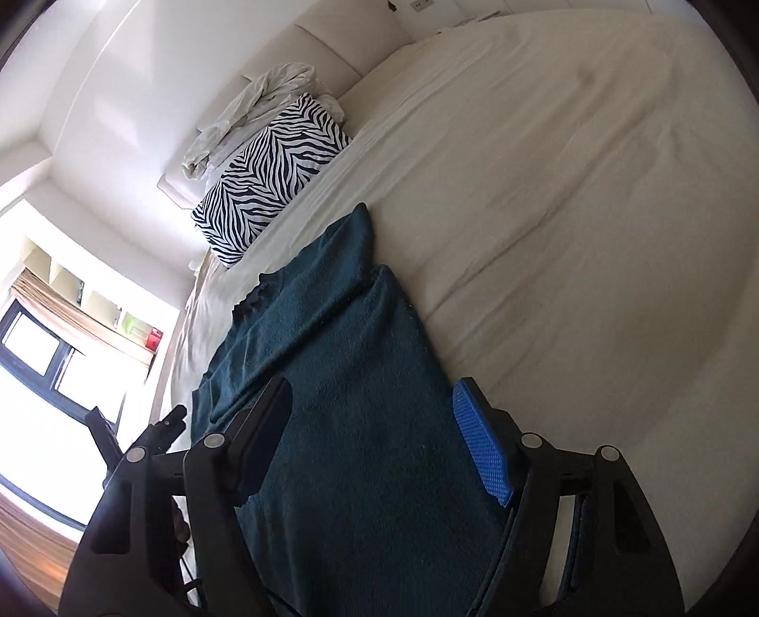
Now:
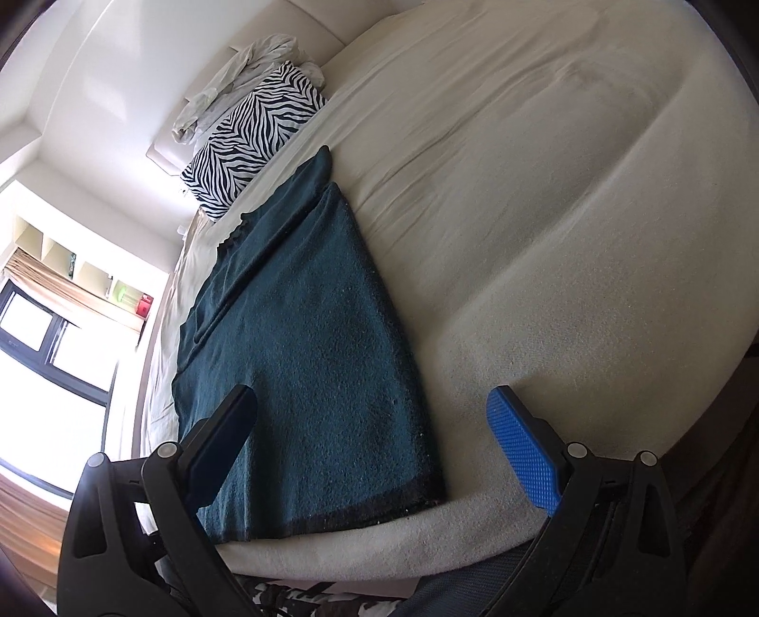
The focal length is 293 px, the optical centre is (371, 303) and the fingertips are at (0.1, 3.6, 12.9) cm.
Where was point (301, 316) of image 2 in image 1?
[359, 457]
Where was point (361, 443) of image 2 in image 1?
out of view
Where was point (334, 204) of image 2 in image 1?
[392, 303]
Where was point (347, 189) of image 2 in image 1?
[406, 279]
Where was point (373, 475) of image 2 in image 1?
out of view
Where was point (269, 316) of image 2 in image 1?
[311, 436]
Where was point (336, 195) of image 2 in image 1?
[393, 289]
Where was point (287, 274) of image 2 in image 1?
[331, 387]
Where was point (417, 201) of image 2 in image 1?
[521, 324]
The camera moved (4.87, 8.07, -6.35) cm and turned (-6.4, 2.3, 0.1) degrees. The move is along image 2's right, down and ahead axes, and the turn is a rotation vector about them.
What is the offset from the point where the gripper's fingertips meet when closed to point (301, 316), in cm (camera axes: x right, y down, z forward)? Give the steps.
Same point in image 1: (359, 457)
Lens distortion: too large to triangulate
Depth ≈ 26.6 cm
Right of the camera ≈ -6.5 cm
Down from the camera ≈ 1.3 cm
From the fingertips = (right, down, depth) - fingertips = (-6.5, 1.3, 26.6) - (0.1, 3.6, 12.9) = (-6.6, -2.3, 13.7) cm
Between the fingers? no
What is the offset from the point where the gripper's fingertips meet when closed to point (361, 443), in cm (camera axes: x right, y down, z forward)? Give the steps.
Same point in image 1: out of view, so can't triangulate
Depth ≈ 16.3 cm
Right of the camera ≈ -0.6 cm
Down from the camera ≈ 8.5 cm
From the fingertips = (right, down, depth) - fingertips = (-0.6, 8.5, 16.3) - (0.1, 3.6, 12.9) = (-0.7, 4.9, 3.4) cm
Between the fingers? no
